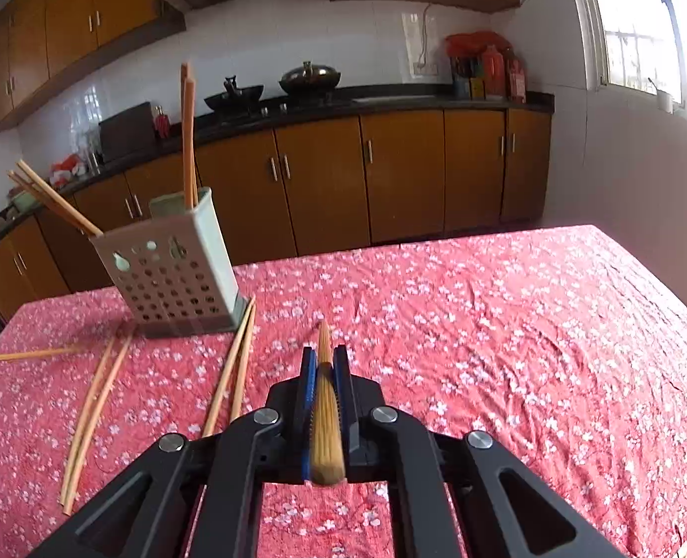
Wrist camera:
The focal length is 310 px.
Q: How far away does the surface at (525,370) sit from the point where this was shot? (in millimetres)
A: Roughly 238 millimetres from the viewpoint.
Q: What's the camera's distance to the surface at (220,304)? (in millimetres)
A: Somewhere near 302 millimetres.
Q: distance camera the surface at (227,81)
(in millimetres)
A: Its depth is about 1165 millimetres.
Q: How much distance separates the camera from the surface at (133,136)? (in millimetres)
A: Roughly 1464 millimetres.
